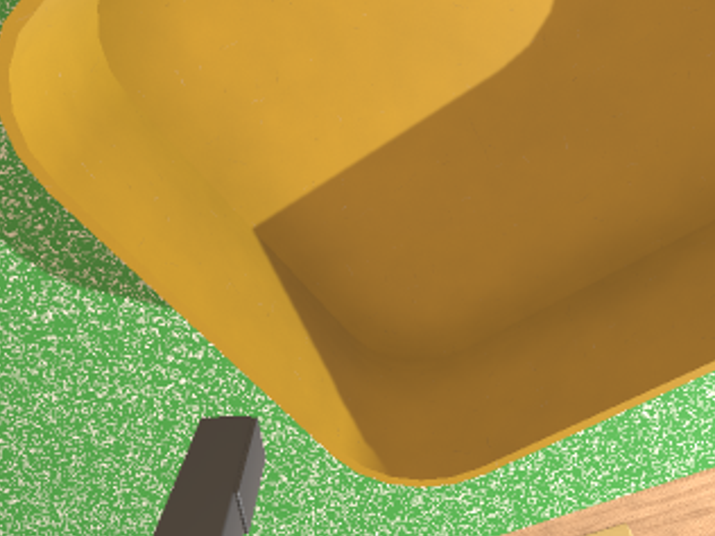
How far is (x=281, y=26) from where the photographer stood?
0.320 metres

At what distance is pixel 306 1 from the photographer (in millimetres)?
313

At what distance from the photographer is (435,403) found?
0.396 metres

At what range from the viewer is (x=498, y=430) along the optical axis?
0.358 metres

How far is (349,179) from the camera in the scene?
0.362 meters

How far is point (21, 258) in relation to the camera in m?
0.400

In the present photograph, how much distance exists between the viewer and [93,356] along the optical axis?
43.8 cm

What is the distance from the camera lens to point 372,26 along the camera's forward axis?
0.318 meters

